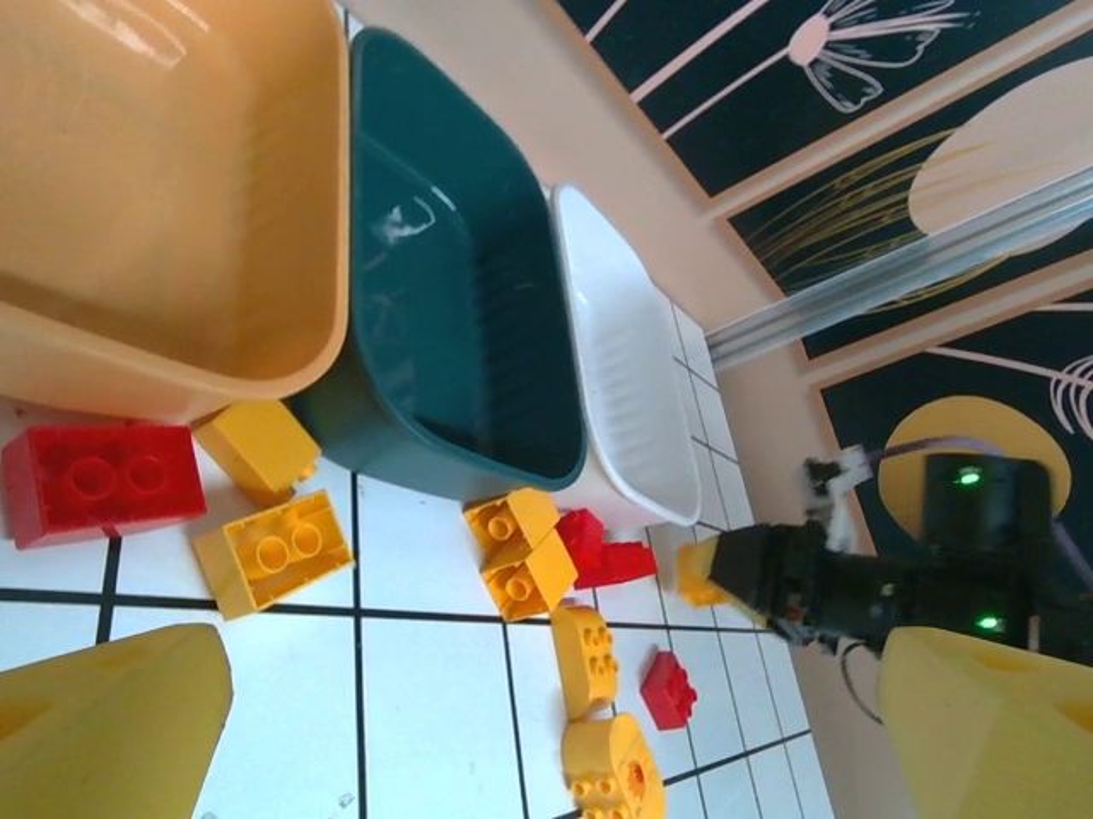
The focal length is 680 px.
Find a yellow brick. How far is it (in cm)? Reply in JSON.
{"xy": [274, 550], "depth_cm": 24.6}
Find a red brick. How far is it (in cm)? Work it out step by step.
Location: (99, 482)
Endpoints: (92, 425), (108, 533)
Apparent span = sqrt((108 - 92)^2 + (533 - 425)^2) = 109 px
True span ≈ 3.3 cm
Distance = focal length * true span / apparent span = 680 * 3.3 / 109 = 20.6 cm
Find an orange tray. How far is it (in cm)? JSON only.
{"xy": [154, 171], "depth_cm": 27.8}
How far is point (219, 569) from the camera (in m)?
0.232
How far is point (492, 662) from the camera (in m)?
0.345
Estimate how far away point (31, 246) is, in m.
0.228
